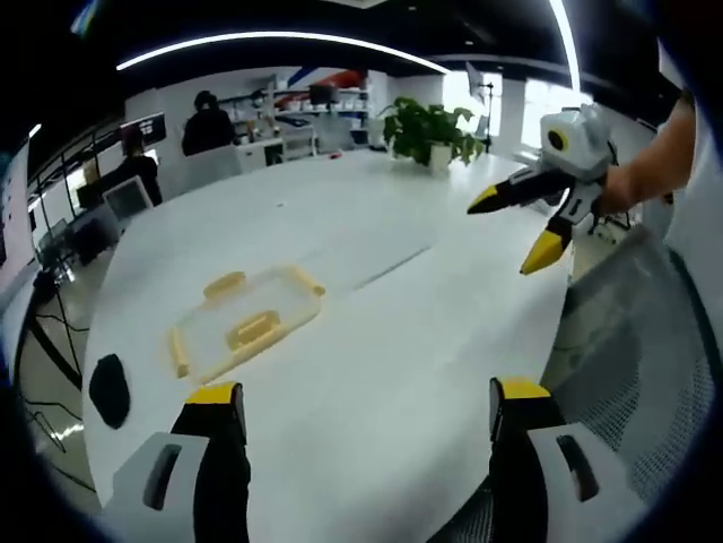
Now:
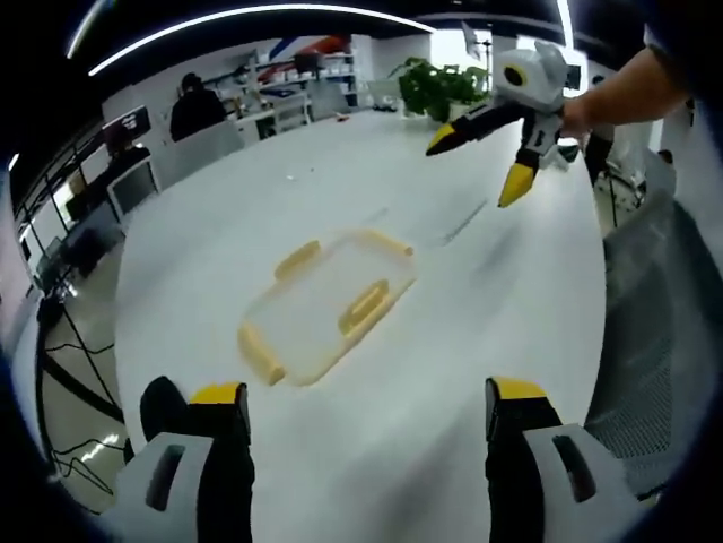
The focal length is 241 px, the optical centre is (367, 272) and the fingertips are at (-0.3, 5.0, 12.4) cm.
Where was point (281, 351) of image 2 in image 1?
[193, 353]
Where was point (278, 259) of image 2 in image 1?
[209, 281]
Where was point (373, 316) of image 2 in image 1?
[263, 340]
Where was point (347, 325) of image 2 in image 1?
[235, 343]
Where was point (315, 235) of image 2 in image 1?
[254, 266]
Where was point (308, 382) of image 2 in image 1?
[203, 382]
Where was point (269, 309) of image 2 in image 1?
[196, 320]
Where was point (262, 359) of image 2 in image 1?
[176, 356]
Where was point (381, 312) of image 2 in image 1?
[272, 339]
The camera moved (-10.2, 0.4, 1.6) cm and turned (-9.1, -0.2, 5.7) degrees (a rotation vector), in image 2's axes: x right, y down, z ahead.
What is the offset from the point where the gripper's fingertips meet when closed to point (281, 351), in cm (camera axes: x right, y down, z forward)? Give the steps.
Match in image 1: (193, 353)
Lens distortion: too large to triangulate
Estimated depth ≈ 19.8 cm
Right of the camera ≈ -7.7 cm
Down from the camera ≈ 7.1 cm
From the fingertips = (right, down, depth) - fingertips = (-7.7, 7.1, 19.8) - (-0.3, 5.0, 12.4) = (-7.4, 2.1, 7.4) cm
Between the fingers? no
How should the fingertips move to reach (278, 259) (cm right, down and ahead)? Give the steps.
Match in image 1: (209, 281)
Lens distortion: too large to triangulate
Estimated depth ≈ 28.5 cm
Right of the camera ≈ -11.1 cm
Down from the camera ≈ -1.6 cm
From the fingertips = (right, down, depth) - fingertips = (-11.1, -1.6, 28.5) - (-0.3, 5.0, 12.4) = (-10.8, -6.6, 16.1) cm
Between the fingers? no
